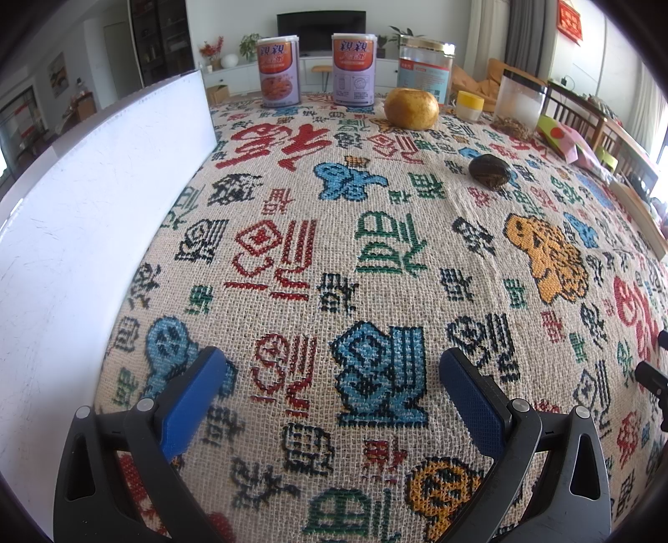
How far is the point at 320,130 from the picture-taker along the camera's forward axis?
10.33 inches

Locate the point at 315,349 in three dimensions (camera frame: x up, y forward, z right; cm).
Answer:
(-3.3, 11.6, -0.7)

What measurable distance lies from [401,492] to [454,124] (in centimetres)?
41.6

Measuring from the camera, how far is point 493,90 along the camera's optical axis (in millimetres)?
1299

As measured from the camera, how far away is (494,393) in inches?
2.70

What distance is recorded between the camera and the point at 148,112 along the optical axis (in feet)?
0.410

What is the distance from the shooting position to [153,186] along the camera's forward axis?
155 mm

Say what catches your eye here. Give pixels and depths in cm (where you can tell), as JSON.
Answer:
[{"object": "white flat box", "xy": [79, 234]}, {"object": "yellow-orange round fruit", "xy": [411, 107], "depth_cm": 23.8}, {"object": "small yellow-lidded pot", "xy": [470, 105], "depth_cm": 29.8}, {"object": "black-lidded container", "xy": [522, 102]}, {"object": "small dark brown fruit", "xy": [489, 171], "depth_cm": 18.4}, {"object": "clear jar", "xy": [426, 69]}]

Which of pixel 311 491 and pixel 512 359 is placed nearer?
pixel 311 491

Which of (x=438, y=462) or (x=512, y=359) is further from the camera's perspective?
(x=512, y=359)

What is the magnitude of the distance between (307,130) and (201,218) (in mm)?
169

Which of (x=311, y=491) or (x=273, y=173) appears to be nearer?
(x=311, y=491)

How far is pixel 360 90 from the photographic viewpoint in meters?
0.297

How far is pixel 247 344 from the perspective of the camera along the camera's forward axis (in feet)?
0.383

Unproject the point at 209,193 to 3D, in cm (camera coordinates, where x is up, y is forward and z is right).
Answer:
(7.0, 19.2, -10.2)

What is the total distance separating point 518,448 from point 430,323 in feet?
0.267

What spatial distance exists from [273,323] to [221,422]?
0.055 m

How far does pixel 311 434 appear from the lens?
9.2 cm
